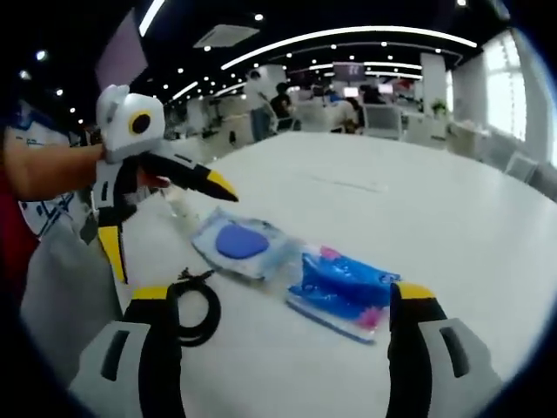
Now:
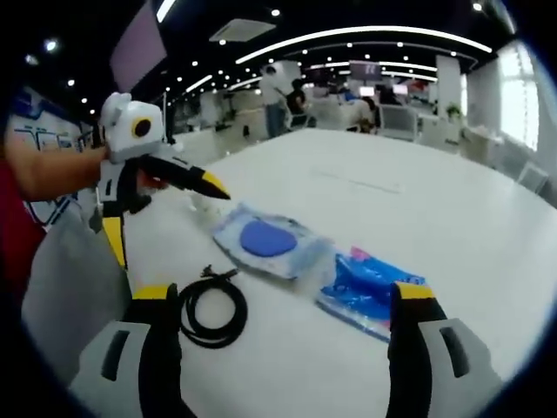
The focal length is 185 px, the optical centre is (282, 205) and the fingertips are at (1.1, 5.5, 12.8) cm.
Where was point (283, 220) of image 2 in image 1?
[257, 223]
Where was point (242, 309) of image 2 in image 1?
[215, 309]
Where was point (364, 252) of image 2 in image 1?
[334, 252]
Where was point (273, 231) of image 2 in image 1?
[247, 233]
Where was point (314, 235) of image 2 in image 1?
[286, 236]
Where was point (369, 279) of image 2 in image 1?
[337, 277]
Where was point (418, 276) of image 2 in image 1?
[392, 273]
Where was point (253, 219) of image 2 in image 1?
[229, 222]
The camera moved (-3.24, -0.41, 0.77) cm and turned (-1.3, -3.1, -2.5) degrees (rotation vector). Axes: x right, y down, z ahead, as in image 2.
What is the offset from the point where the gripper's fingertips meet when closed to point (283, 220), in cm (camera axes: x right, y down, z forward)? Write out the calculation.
Same point in image 1: (257, 223)
Lens distortion: small
With the camera's turn undone = (257, 223) rotated by (1.3, 3.1, 2.5) degrees = (267, 218)
Disparity in x = 267 − 283 = -16 px
Pixels from centre = 267 − 282 = -15 px
Depth = (focal length × move right − pixels from centre × move ahead) / disparity = (185 × (-3.24) − (-15) × 0.77) / (-16) = (-599.4 − (-11.55)) / (-16) = -587.85 / (-16) = 36.7 cm
Right of the camera = (x − centre x) × depth / focal length = (283 − 282) × 36.7 / 185 = 0.2 cm
Down from the camera = (y − centre y) × depth / focal length = (220 − 205) × 36.7 / 185 = 3.0 cm
Offset = (right, down, depth) − fingertips = (0.2, 3.0, 36.7) − (1.1, 5.5, 12.8) = (-0.9, -2.5, 23.9) cm
Is that point where the fingertips would close? no
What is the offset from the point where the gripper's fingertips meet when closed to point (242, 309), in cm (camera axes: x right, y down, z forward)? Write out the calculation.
Same point in image 1: (215, 309)
Lens distortion: too large to triangulate
Depth by eye ≈ 20.7 cm
Right of the camera ≈ -5.1 cm
Down from the camera ≈ 13.4 cm
Offset = (right, down, depth) − fingertips = (-5.1, 13.4, 20.7) − (1.1, 5.5, 12.8) = (-6.2, 7.9, 7.9) cm
Is that point where the fingertips would close? no
